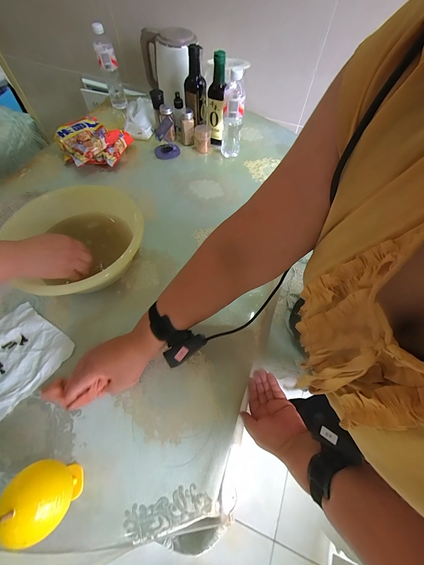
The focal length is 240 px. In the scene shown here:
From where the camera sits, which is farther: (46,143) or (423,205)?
(46,143)

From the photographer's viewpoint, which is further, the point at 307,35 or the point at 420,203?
the point at 307,35

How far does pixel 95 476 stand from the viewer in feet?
1.316

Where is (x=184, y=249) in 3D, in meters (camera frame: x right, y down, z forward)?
(-0.073, -0.090, 0.627)

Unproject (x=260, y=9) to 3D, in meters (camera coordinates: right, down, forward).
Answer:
(0.160, -0.901, 0.733)

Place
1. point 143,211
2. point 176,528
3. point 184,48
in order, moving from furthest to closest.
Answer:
point 184,48
point 143,211
point 176,528

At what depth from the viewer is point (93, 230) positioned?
599 mm

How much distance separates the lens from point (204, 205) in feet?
2.323

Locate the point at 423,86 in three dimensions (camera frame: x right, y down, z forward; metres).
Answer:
(0.123, -0.114, 0.129)

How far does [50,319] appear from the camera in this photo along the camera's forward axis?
1.695 ft

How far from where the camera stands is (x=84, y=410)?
17.52 inches

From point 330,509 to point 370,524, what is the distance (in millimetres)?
58

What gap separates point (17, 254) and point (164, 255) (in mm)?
294

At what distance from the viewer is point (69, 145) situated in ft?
2.394

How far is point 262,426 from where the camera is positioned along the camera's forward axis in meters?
0.429

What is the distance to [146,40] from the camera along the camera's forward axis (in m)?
0.772

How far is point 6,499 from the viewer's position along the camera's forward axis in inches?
11.76

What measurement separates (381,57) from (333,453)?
0.436 meters

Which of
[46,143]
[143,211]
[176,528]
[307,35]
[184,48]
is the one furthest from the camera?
[46,143]

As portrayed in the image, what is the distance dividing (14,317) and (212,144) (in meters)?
0.787

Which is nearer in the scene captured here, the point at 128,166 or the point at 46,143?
the point at 128,166

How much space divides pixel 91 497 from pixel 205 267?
1.305ft

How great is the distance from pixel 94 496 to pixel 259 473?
97.3 cm
